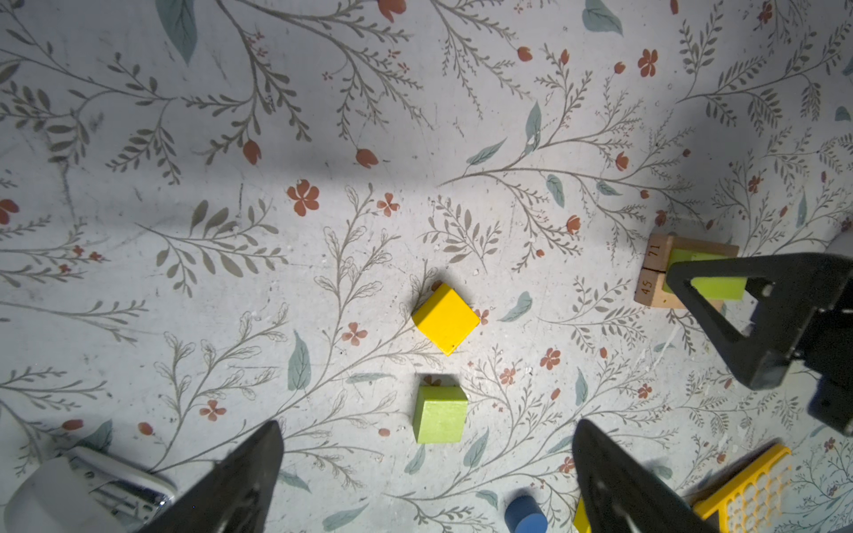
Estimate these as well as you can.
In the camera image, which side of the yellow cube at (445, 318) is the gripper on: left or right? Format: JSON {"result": "left"}
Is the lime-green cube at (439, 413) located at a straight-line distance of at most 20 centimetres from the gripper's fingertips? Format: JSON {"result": true}
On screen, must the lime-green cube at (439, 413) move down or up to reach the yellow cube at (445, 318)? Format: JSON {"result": "up"}
